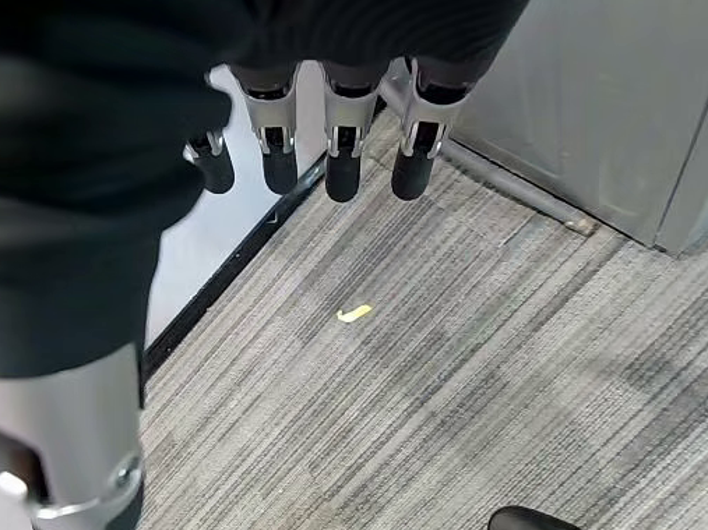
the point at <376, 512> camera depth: 61 centimetres
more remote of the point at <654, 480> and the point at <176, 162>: the point at <654, 480>
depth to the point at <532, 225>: 68 centimetres
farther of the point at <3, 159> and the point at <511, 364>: the point at <511, 364>
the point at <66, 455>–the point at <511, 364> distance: 62 centimetres
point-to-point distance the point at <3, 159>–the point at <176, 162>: 2 centimetres
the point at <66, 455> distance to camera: 7 centimetres
